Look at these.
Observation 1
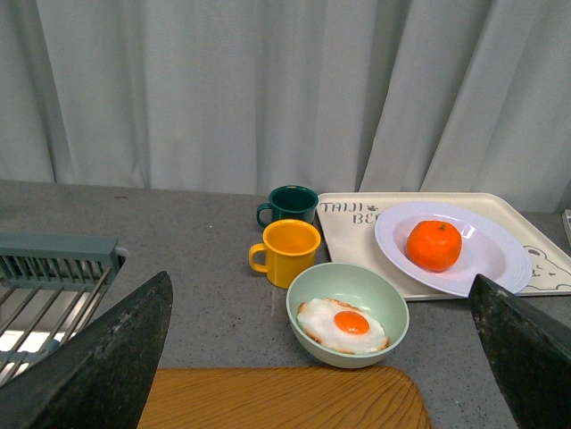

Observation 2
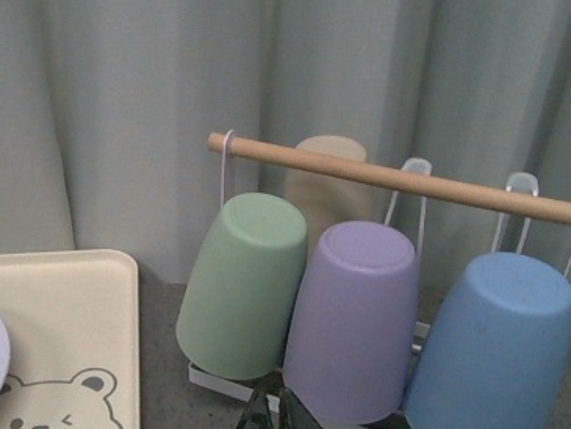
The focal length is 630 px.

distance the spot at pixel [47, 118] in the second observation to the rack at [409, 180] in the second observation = 30.5 cm
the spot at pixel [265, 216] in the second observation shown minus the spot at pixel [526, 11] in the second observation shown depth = -13.2 cm
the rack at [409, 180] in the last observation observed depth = 40.5 cm
